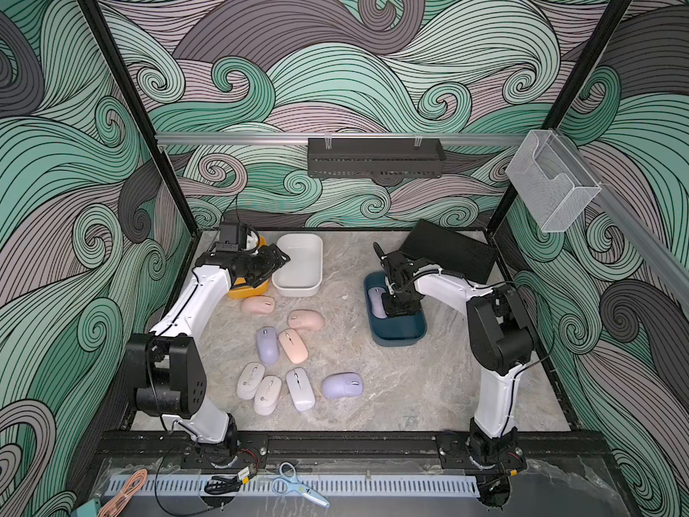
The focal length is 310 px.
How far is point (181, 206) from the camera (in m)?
1.156
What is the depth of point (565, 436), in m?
0.779
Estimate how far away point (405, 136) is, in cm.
96.1
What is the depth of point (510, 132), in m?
0.977
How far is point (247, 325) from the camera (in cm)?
97.8
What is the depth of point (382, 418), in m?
0.804
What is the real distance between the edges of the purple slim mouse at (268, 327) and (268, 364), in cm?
10.6
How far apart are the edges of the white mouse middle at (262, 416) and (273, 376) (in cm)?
9.8
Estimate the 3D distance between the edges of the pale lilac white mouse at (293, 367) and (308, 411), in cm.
11.6
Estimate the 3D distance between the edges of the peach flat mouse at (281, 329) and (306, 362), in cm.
12.0
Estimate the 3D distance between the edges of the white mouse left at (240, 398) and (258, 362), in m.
0.099
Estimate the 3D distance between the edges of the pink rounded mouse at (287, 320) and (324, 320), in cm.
11.6
